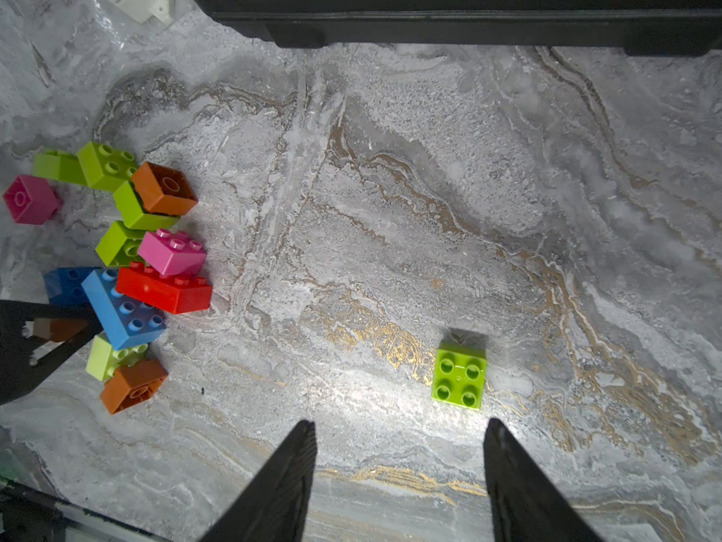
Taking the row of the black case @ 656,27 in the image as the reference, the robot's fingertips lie below it.
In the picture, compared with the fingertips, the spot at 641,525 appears lower.
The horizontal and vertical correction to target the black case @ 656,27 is 13 cm right and 12 cm up.
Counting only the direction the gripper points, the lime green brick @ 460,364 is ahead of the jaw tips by 8 cm.
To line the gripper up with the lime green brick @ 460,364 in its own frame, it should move 4 cm right and 5 cm down.
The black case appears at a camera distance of 15 cm.
